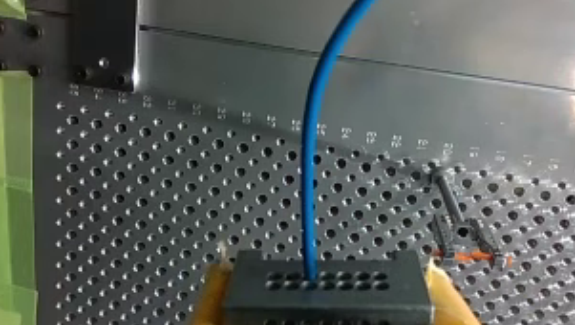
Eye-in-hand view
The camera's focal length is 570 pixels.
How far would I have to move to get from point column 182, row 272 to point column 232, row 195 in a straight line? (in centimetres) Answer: The vector from point column 182, row 272 to point column 232, row 195 has a length of 8.5 centimeters.
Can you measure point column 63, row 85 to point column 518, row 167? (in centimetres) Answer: The real-world distance between point column 63, row 85 and point column 518, row 167 is approximately 36.2 centimeters.
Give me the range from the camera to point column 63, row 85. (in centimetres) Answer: Point column 63, row 85 has a depth from the camera of 47.4 centimeters.
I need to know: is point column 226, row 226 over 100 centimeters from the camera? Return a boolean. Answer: False
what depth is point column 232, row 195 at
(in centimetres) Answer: In camera coordinates, point column 232, row 195 has a depth of 47.5 centimeters.
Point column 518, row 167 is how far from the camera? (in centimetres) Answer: In camera coordinates, point column 518, row 167 has a depth of 43.5 centimeters.
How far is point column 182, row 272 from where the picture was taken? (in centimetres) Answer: In this image, the depth of point column 182, row 272 is roughly 50.0 centimeters.
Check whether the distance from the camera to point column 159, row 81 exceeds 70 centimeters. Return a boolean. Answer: False
